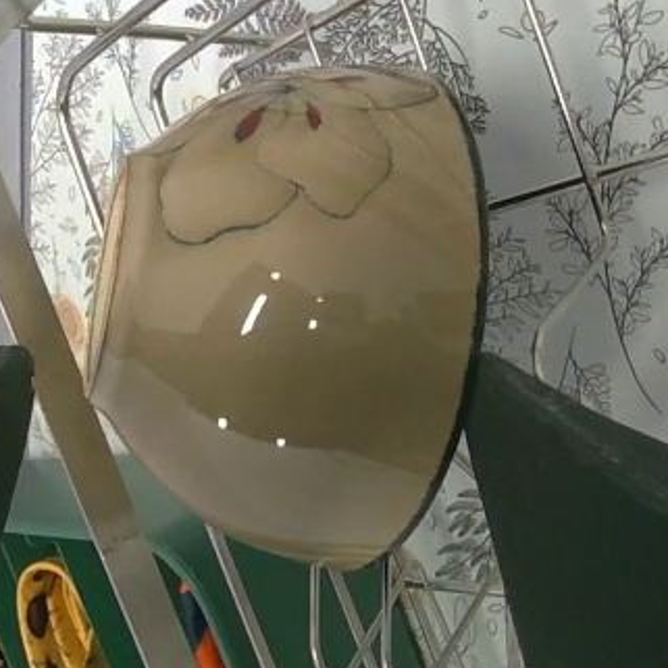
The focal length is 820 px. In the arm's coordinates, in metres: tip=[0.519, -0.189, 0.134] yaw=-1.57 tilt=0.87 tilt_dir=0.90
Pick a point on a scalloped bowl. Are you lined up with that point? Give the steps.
Scalloped bowl: at (284, 338)
Where the gripper would land if it went straight down: (244, 366)
Error right in the image ≈ 0.012 m
Error up in the image ≈ 0.011 m
Image right, in the arm's axes = (cos(yaw), sin(yaw)) = (cos(-1.57), sin(-1.57)) = (0.001, -1.000)
Image up, in the arm's axes = (-sin(yaw), cos(yaw)) = (1.000, 0.001)
Move = error right × image right + error up × image up = 0.012 × (0.001, -1.000) + 0.011 × (1.000, 0.001) = (0.011, -0.012) m
Target = tip + move = (0.519, -0.189) + (0.011, -0.012) = (0.530, -0.201) m
Distance to move = √(0.011² + (-0.012)²) = 0.016 m
Lined up (within 0.02 m)? 0.016 < 0.02, so yes
